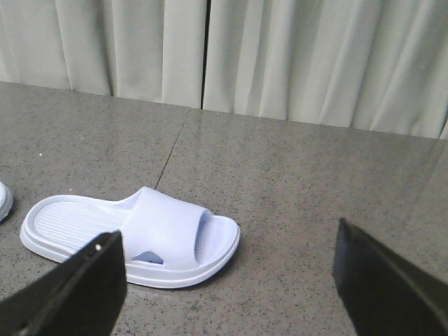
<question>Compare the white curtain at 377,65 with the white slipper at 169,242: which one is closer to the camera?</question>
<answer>the white slipper</answer>
